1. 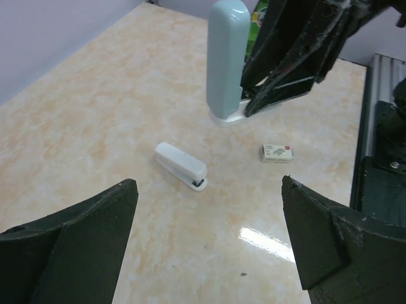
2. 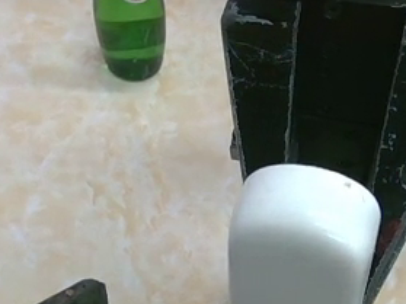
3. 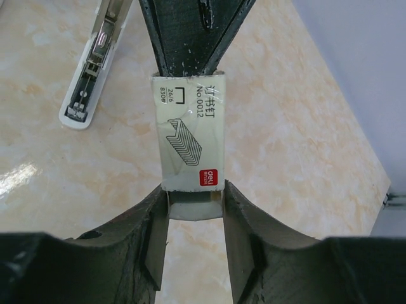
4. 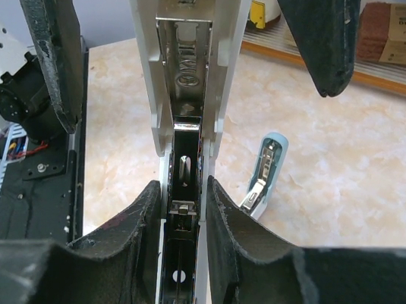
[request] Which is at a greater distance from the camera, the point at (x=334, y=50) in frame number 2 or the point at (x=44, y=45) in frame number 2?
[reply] Comparing the point at (x=334, y=50) in frame number 2 with the point at (x=44, y=45) in frame number 2, the object at greater depth is the point at (x=44, y=45) in frame number 2.
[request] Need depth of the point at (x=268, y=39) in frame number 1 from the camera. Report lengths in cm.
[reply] The depth of the point at (x=268, y=39) in frame number 1 is 23.7 cm.
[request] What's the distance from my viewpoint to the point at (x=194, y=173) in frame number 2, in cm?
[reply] Judging by eye, the point at (x=194, y=173) in frame number 2 is 54.8 cm from the camera.
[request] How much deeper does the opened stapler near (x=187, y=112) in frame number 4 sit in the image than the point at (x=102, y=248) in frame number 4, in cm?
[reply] Relative to the camera, the opened stapler near (x=187, y=112) in frame number 4 is deeper than the point at (x=102, y=248) in frame number 4 by 4.9 cm.
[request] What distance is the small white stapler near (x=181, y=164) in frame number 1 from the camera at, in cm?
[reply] Along the camera's viewing axis, the small white stapler near (x=181, y=164) in frame number 1 is 39.7 cm out.
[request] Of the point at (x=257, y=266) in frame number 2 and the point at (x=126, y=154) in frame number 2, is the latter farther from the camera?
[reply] Yes
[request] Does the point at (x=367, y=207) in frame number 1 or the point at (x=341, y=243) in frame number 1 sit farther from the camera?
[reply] From the camera's viewpoint, the farther of the point at (x=367, y=207) in frame number 1 and the point at (x=341, y=243) in frame number 1 is the point at (x=367, y=207) in frame number 1.
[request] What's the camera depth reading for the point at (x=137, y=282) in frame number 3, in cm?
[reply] The point at (x=137, y=282) in frame number 3 appears at a camera distance of 6.9 cm.
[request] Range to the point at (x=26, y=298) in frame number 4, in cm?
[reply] The distance between the lens and the point at (x=26, y=298) in frame number 4 is 3.0 cm.
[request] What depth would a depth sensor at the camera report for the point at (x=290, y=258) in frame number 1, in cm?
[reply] Looking through the camera, the point at (x=290, y=258) in frame number 1 is about 37.1 cm away.
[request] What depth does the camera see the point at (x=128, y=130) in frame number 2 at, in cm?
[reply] Seen from the camera, the point at (x=128, y=130) in frame number 2 lies at a depth of 58.0 cm.
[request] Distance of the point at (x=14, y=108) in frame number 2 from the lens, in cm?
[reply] The point at (x=14, y=108) in frame number 2 is at a depth of 59.3 cm.
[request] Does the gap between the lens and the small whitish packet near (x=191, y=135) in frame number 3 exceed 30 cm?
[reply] No
